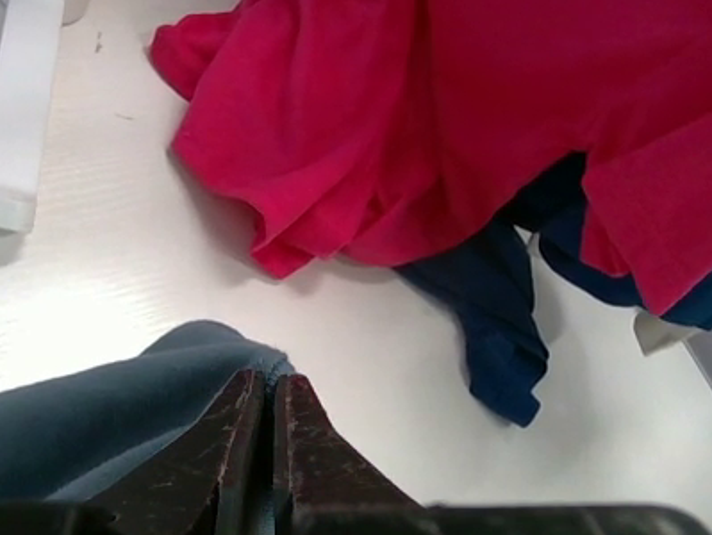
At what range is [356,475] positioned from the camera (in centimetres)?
8.8

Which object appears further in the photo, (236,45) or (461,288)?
(461,288)

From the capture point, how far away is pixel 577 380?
547mm

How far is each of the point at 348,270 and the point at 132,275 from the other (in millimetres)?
148

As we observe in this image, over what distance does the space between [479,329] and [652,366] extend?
0.225 metres

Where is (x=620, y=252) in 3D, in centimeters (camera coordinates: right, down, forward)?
(14.0, -0.8, 38.6)

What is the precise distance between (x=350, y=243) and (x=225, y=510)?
355 mm

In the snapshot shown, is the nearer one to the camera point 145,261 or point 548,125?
point 145,261

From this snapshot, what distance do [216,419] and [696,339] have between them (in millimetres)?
715

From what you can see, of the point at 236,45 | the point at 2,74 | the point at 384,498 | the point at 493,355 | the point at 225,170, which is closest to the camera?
the point at 384,498

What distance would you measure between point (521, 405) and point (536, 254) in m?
0.161

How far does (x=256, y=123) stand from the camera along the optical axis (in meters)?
0.426

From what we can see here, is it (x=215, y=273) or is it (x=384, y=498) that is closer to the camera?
(x=384, y=498)

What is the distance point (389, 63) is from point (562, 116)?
122 mm

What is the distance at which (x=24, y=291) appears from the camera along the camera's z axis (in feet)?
1.042

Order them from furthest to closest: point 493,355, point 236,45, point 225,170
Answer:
point 493,355, point 236,45, point 225,170

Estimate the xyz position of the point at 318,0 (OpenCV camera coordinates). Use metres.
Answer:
(-0.026, -0.178, 0.478)

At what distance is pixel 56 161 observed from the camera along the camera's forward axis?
14.26 inches

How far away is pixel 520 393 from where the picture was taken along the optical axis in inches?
18.54

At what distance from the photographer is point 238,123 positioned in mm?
421

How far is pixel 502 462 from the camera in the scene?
0.457 m

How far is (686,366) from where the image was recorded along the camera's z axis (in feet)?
2.174

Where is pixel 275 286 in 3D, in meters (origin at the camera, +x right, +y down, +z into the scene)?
(-0.048, 0.011, 0.413)
